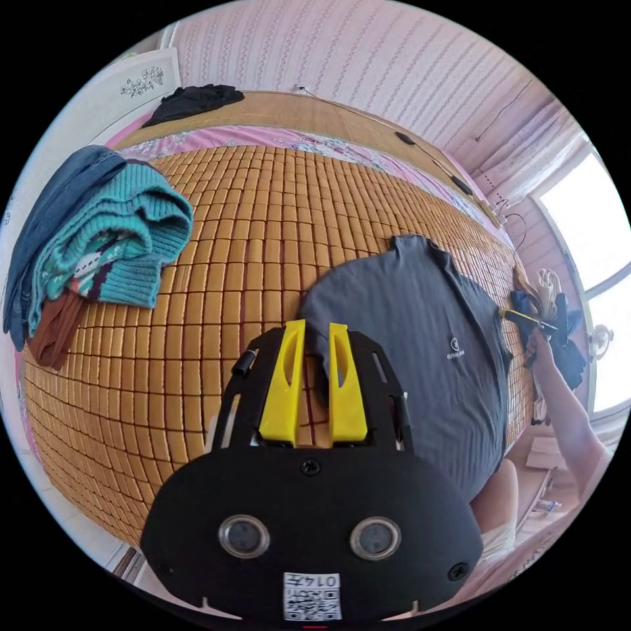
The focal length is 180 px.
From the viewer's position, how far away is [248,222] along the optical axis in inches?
9.58

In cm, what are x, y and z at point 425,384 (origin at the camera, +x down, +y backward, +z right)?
(9.9, -25.4, 16.9)

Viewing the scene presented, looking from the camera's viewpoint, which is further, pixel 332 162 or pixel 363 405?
pixel 332 162

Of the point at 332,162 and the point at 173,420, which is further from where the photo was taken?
the point at 332,162

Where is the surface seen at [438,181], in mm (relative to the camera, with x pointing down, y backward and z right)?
(-602, -554, 517)

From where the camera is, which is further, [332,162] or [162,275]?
[332,162]

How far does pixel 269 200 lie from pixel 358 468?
347mm

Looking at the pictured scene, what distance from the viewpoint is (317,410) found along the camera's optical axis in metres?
0.202

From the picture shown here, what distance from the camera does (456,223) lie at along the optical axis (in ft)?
1.513

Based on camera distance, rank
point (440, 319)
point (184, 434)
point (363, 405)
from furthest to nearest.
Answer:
1. point (440, 319)
2. point (184, 434)
3. point (363, 405)

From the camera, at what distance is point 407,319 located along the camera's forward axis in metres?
0.275

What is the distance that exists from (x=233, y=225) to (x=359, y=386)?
0.906 ft

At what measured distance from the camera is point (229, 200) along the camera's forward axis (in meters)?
0.246

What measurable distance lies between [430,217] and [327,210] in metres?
0.320

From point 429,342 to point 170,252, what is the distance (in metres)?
0.414

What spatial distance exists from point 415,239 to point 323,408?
365mm

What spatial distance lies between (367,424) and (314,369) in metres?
0.155

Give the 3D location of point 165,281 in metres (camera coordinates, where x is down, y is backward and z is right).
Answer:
(-0.052, -0.188, -0.199)

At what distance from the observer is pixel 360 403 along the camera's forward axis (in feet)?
0.232

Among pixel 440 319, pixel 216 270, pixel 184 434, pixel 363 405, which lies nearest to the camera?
pixel 363 405

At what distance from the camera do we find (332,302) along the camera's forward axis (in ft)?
0.796

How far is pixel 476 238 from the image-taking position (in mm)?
493

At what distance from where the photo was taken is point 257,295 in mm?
219
